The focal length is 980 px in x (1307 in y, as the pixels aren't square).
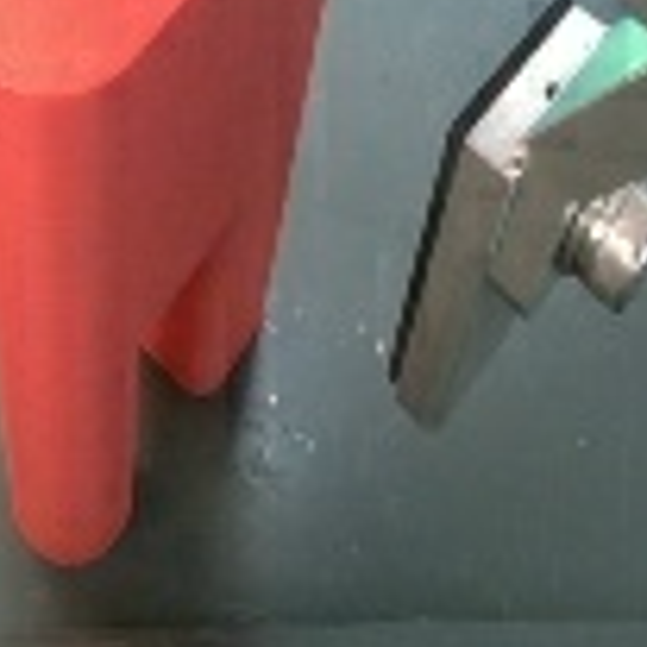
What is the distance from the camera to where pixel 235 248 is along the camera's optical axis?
17.4 cm

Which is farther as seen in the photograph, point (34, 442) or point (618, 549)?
point (618, 549)

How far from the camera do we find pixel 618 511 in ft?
0.690

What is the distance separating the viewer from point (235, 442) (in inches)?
7.87

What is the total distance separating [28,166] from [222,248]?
0.066 metres

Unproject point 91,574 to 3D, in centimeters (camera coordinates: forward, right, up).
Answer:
(18.2, -4.4, -3.6)

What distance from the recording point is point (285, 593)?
0.189 metres

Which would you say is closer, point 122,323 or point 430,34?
point 122,323

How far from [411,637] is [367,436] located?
1.50 inches

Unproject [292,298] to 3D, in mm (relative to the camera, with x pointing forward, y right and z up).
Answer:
(216, -7, 4)

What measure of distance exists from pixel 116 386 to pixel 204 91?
0.131 feet

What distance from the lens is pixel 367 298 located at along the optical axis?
22.0 cm

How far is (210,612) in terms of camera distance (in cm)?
18.4

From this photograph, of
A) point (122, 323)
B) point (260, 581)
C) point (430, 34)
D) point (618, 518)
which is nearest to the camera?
point (122, 323)

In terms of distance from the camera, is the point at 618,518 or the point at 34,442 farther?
the point at 618,518

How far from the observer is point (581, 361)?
223mm

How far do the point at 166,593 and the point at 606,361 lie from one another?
0.104m

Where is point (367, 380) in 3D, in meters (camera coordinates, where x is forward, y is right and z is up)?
(0.211, 0.009, -0.009)

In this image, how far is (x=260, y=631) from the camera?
6.74 inches

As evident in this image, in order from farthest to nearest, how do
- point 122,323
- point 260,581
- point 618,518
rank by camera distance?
1. point 618,518
2. point 260,581
3. point 122,323

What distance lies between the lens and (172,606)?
0.602 feet

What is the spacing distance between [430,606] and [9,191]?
11.4 cm
